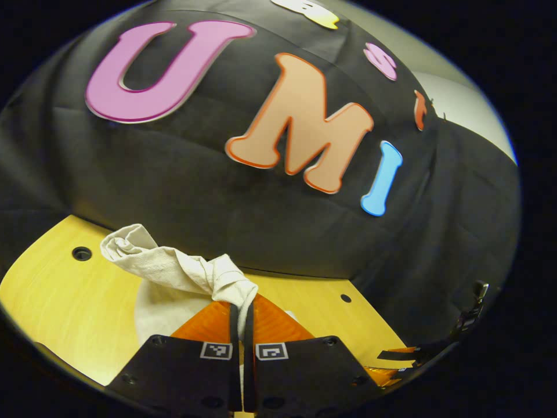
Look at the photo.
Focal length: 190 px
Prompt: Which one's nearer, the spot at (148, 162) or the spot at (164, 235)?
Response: the spot at (148, 162)

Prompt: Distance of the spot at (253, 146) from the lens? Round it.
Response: 11 in

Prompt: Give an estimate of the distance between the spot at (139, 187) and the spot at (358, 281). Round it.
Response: 35 in

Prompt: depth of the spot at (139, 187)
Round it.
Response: 10 in

